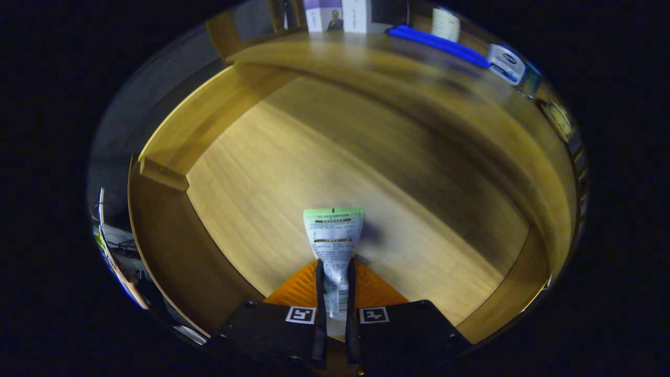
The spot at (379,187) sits 17.1 cm from the camera.
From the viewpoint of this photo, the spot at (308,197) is 17.4 cm away.
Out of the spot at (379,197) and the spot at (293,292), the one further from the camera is the spot at (379,197).
